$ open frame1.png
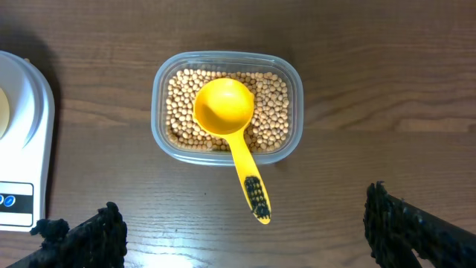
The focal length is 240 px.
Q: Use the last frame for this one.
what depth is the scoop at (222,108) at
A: The scoop at (222,108) sits 26.9 cm from the camera.
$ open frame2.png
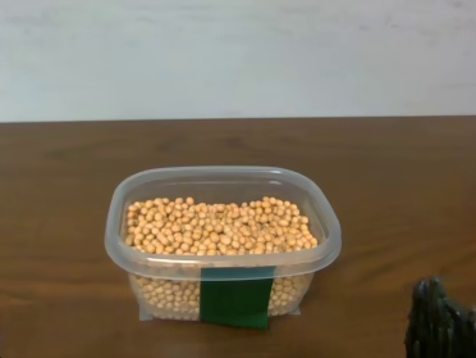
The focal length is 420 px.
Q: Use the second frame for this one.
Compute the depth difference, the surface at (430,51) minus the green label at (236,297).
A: The surface at (430,51) is farther from the camera than the green label at (236,297) by 36.3 cm.
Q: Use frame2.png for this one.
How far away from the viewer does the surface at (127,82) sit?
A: The surface at (127,82) is at a depth of 57.7 cm.
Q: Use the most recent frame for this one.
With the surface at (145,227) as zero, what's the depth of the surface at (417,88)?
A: With the surface at (145,227) set to zero depth, the surface at (417,88) sits at 35.4 cm.
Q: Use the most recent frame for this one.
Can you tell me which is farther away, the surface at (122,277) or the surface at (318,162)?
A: Between the surface at (122,277) and the surface at (318,162), the greater distance from the camera belongs to the surface at (318,162).
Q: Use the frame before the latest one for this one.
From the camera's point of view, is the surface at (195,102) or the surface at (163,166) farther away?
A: As for the surface at (163,166) and the surface at (195,102), the farther away is the surface at (163,166).
